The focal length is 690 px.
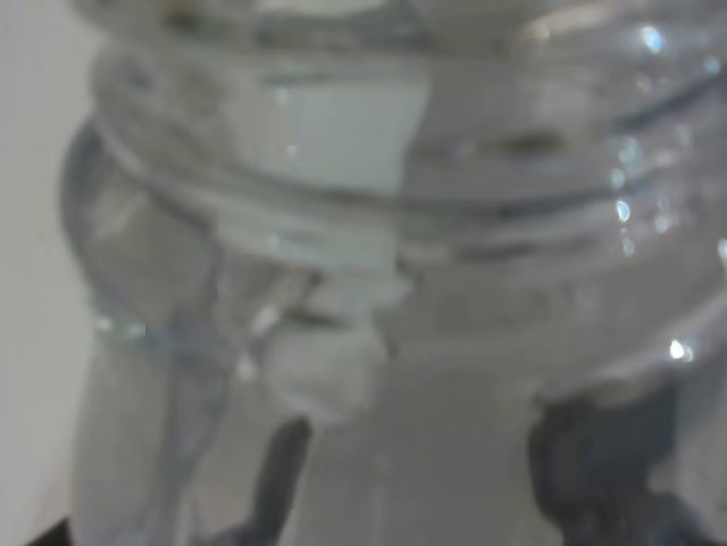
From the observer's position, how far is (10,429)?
27.5 centimetres

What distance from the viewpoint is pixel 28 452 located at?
0.294 m

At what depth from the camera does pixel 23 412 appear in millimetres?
278

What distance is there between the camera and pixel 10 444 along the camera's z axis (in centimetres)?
27.9

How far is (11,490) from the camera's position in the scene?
29.4cm

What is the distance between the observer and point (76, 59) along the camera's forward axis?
21.9 cm
